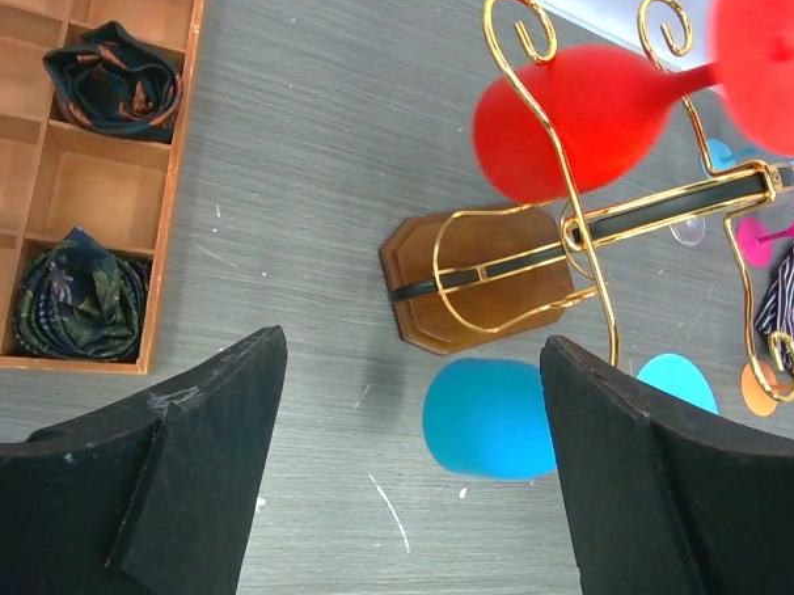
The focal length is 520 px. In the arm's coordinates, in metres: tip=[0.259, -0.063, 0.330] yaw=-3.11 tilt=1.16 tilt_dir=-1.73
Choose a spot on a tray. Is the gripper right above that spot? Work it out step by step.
Tray: at (168, 215)
Going straight down, the gripper lands at: (266, 383)
Gap right in the picture ≈ -0.087 m
Gap up in the picture ≈ 0.119 m
Picture right, in the arm's axes = (cos(yaw), sin(yaw)) = (cos(-3.11), sin(-3.11)) = (-1.000, -0.032)
Picture up, in the arm's axes = (-sin(yaw), cos(yaw)) = (0.032, -1.000)
Move = gap right × picture right + gap up × picture up = -0.087 × (-1.000, -0.032) + 0.119 × (0.032, -1.000) = (0.091, -0.116) m
New position = tip + move = (0.259, -0.063) + (0.091, -0.116) = (0.350, -0.179) m
Distance to move = √(0.091² + (-0.116)²) = 0.147 m
Lined up (within 0.02 m)? 0.147 ≥ 0.02, so no
